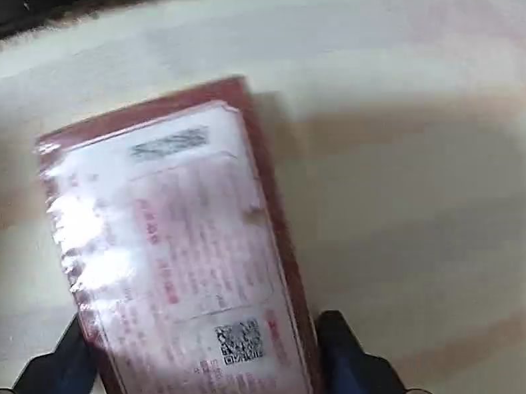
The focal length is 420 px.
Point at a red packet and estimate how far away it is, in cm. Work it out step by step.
Position in the image: (185, 287)
Opposite edges: (88, 343), (302, 288)
Size in pixels = √((302 - 88)² + (343 - 288)²) = 221 px
True size ≈ 4.8 cm
Distance = focal length × true size / size in pixels = 420 × 4.8 / 221 = 9.1 cm
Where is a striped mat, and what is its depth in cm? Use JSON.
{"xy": [443, 227], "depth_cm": 9.8}
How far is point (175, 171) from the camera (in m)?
0.09
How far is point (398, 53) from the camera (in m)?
0.10
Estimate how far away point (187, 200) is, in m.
0.09
